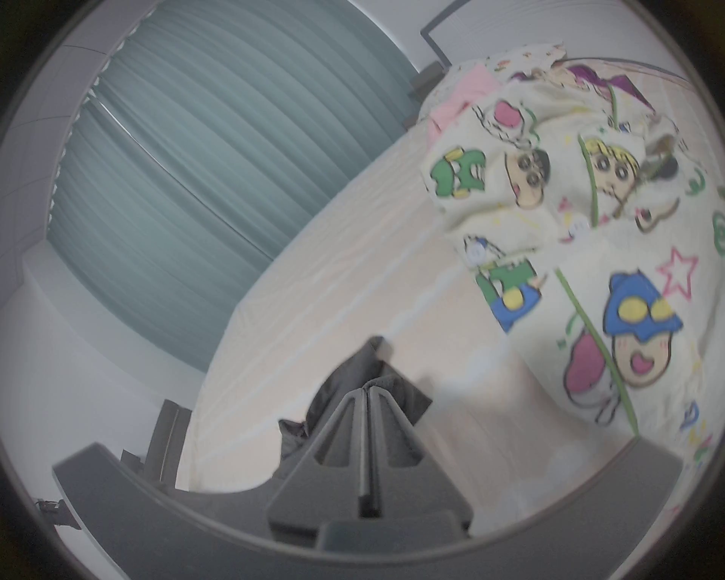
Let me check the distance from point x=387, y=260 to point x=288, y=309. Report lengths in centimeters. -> About 25.0 centimeters apart.
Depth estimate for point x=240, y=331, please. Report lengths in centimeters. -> Its depth is about 63.5 centimeters.
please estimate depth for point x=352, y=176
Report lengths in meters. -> 1.214 meters or so.
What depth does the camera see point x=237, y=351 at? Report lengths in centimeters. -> The camera is 50.9 centimeters from point x=237, y=351.
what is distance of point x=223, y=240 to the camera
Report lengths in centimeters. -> Depth: 120.6 centimeters.
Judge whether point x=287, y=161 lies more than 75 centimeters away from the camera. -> Yes.
